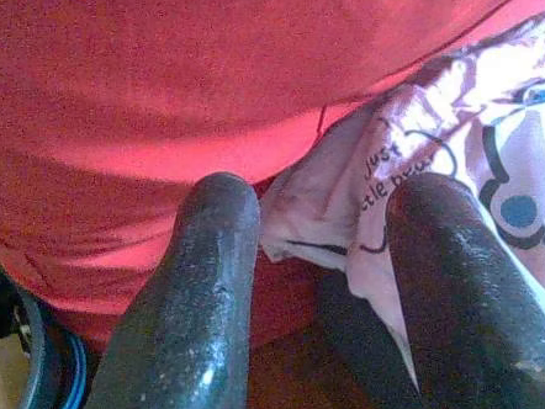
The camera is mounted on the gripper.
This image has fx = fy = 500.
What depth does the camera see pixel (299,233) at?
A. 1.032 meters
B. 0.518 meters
B.
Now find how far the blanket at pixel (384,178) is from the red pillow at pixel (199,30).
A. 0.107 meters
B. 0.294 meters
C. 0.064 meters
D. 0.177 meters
B.
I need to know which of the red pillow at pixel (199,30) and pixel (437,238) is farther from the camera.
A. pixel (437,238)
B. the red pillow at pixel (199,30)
B.
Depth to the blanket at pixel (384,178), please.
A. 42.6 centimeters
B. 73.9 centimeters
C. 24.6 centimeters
A.
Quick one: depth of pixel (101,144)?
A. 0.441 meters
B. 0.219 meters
B.
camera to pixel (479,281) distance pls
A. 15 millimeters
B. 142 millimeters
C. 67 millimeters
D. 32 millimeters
C.
